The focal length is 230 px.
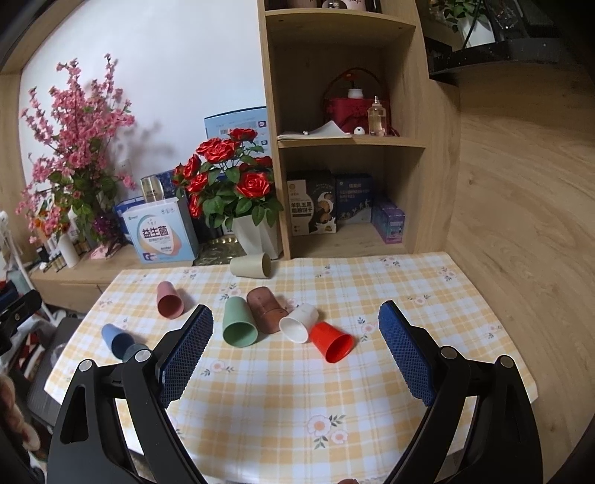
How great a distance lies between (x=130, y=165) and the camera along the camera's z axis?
2.854ft

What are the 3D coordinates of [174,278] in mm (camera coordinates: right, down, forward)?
(-380, 100, 658)

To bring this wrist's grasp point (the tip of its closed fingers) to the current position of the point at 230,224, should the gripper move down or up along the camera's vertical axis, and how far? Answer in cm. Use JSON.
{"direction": "up", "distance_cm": 9.5}

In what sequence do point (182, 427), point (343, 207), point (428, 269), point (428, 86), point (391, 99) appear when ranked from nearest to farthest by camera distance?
point (182, 427) < point (428, 86) < point (428, 269) < point (391, 99) < point (343, 207)

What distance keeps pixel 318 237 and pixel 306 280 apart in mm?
277

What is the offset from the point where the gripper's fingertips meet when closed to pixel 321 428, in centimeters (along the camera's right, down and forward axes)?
(4.1, 24.4, 14.5)

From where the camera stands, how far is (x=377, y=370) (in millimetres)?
354

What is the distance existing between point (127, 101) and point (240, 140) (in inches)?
23.57

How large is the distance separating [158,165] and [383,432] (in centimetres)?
118.8

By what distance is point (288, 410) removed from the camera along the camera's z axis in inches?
12.13

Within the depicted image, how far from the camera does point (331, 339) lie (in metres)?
0.367

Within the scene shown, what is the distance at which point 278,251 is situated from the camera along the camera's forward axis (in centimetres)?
71.8

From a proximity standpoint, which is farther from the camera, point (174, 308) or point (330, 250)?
point (330, 250)

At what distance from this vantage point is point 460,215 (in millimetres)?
553

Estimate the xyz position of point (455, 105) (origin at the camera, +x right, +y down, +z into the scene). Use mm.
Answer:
(448, -391, 428)

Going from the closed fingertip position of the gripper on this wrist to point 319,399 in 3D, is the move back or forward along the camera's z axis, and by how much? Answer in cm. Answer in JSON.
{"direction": "forward", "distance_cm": 19.3}

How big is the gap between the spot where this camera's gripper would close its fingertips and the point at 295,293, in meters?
0.445

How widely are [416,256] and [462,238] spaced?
162 mm

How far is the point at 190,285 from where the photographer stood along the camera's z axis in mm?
623

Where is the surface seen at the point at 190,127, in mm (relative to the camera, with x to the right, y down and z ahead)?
(-432, -501, 802)

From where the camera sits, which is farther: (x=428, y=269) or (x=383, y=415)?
(x=428, y=269)

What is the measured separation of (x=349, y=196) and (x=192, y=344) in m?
0.856

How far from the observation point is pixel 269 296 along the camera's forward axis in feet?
1.559

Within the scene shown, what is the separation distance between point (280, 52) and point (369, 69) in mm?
339

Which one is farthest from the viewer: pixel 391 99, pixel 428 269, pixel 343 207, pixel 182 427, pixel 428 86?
pixel 343 207

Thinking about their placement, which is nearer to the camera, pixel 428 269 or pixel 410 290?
pixel 410 290

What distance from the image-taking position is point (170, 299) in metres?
0.532
